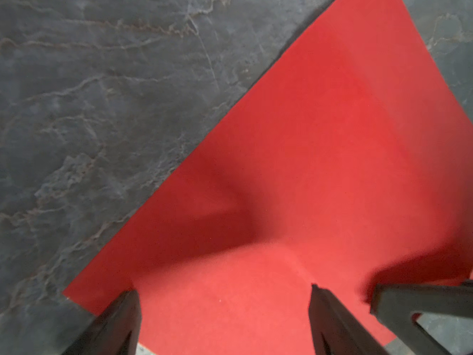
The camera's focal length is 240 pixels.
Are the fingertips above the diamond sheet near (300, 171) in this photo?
No.
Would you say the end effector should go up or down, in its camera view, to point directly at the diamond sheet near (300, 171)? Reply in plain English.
Move up in the image.
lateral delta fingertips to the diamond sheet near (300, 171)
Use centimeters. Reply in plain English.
It comes to 4.0 cm right.
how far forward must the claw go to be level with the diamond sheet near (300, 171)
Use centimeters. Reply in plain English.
Around 4.4 cm forward.
